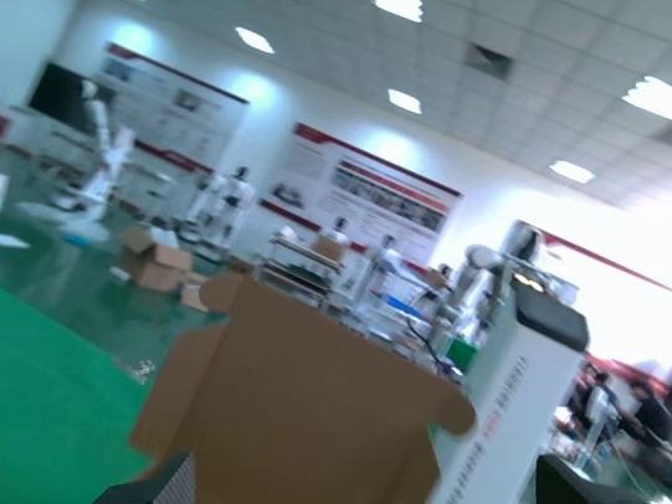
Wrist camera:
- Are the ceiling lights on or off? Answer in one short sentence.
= The ceiling lights are on.
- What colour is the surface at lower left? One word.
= Green
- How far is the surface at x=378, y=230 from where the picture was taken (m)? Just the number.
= 6.37
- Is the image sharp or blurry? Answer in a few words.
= Blurry, especially the background
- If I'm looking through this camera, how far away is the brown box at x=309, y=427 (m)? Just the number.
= 0.49
